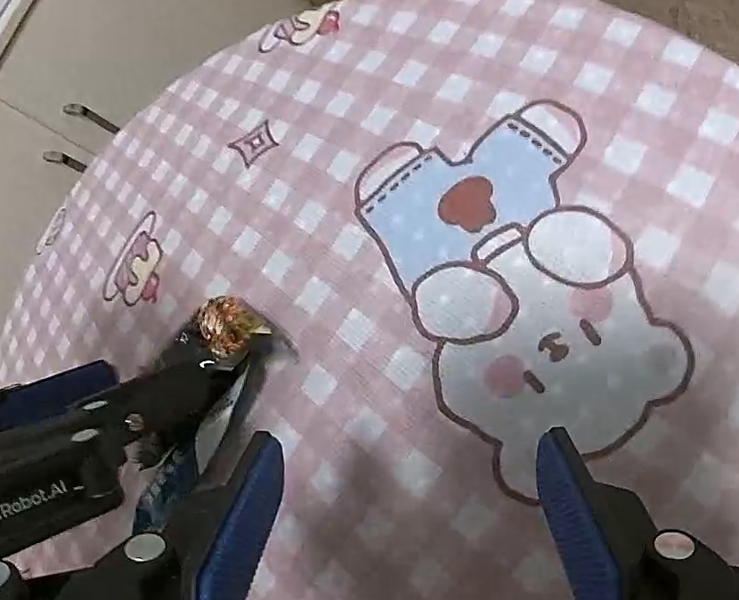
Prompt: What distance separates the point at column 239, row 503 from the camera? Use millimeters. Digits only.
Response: 93

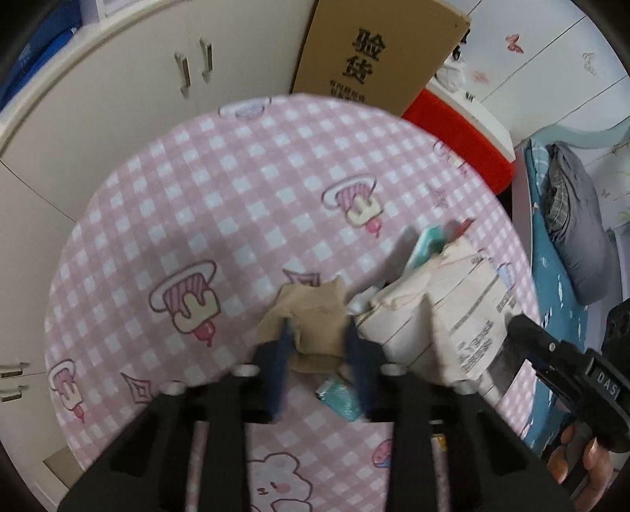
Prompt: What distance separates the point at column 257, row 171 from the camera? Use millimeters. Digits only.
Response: 172

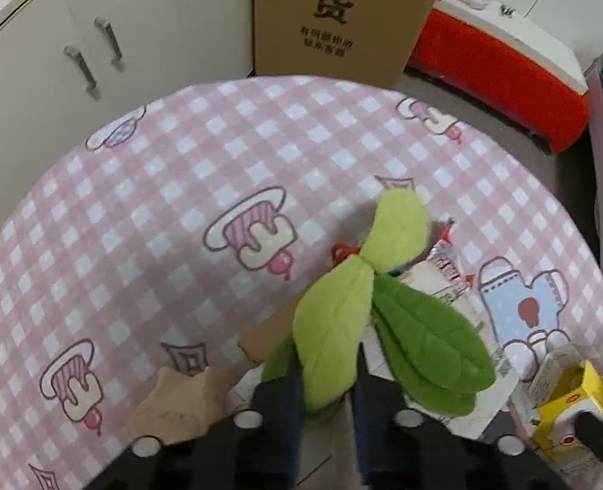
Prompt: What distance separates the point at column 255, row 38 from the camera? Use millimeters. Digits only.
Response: 875

